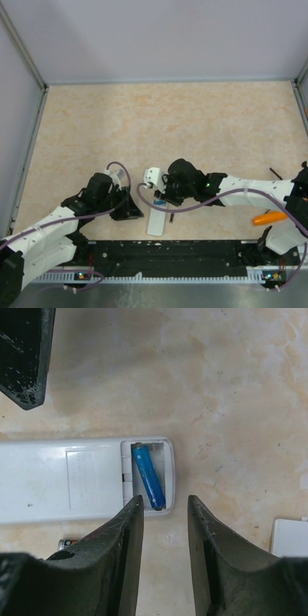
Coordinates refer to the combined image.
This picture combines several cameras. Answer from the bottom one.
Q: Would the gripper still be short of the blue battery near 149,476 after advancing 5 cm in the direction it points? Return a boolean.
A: False
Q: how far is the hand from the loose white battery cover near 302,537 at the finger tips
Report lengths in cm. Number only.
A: 12.5
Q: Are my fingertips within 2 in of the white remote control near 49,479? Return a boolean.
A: False
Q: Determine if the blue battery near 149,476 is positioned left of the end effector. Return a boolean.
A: True
